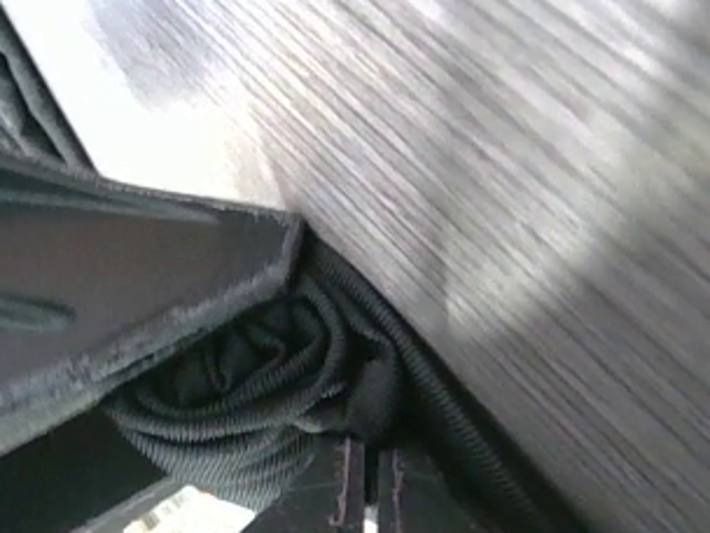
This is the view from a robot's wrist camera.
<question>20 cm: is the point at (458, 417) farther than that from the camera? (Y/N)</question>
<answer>N</answer>
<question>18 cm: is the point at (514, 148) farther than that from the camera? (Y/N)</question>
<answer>N</answer>
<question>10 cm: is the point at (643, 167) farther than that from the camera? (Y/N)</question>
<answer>N</answer>
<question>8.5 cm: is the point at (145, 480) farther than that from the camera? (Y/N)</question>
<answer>Y</answer>
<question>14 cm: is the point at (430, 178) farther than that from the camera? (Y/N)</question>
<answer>N</answer>
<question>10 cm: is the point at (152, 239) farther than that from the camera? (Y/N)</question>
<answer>Y</answer>
